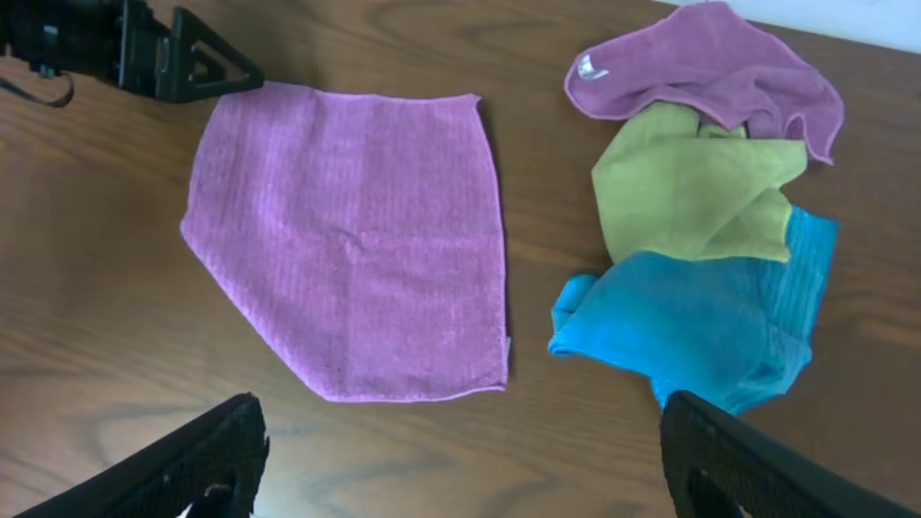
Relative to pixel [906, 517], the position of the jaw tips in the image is higher.
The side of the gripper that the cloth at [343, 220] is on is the left.
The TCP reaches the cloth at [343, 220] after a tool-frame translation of 10.8 cm to the left, 7.9 cm down and 33.7 cm forward.
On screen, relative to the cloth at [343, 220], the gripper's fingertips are lower.
